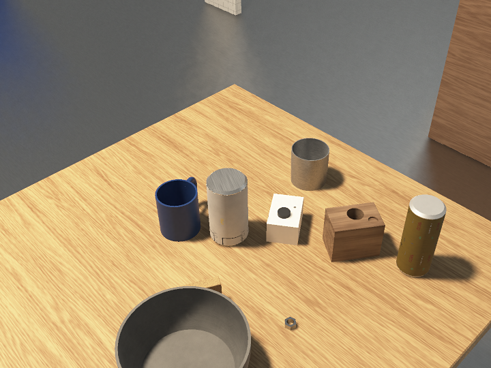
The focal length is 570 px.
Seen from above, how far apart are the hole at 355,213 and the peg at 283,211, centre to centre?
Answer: 4.6 inches
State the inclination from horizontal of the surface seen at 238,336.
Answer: 71 degrees
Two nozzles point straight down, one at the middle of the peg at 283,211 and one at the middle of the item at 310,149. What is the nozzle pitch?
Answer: 5.9 inches
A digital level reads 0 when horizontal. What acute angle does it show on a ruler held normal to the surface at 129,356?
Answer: 21 degrees
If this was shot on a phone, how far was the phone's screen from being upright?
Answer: 40 degrees
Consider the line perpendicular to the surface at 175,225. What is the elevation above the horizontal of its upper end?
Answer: 0 degrees
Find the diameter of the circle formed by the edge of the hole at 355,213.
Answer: 1.1 inches
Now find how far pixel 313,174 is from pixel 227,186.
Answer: 8.3 inches
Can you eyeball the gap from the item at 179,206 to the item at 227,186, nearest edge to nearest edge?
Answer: 0.7 inches
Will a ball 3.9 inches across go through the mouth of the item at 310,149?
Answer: no
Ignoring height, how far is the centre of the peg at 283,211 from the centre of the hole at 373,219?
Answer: 5.7 inches
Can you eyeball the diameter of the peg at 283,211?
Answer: 0.9 inches
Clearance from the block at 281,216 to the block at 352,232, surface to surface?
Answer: 1.6 inches
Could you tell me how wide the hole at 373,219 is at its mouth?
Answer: 0.6 inches
